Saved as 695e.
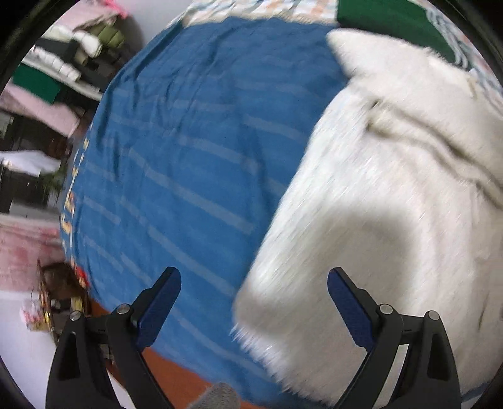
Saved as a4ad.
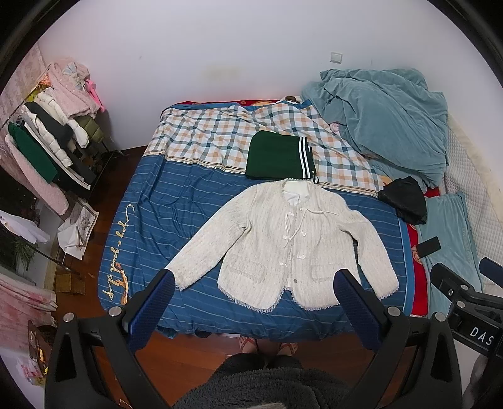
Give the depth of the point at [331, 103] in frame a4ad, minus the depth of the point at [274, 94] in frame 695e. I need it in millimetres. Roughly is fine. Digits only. 751
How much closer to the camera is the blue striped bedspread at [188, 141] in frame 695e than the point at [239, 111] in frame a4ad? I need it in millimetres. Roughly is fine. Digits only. 916
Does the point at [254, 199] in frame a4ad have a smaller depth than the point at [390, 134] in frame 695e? No.
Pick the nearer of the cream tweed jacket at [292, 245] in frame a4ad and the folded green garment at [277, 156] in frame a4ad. cream tweed jacket
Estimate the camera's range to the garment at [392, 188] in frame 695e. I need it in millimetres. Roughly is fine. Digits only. 155
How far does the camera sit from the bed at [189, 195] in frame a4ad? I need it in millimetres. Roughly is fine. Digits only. 845
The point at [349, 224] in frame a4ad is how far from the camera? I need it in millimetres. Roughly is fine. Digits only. 743
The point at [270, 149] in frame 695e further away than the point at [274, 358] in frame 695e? Yes.
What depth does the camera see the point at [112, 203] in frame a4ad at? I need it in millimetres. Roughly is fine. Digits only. 1421
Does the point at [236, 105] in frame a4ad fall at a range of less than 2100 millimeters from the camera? Yes.
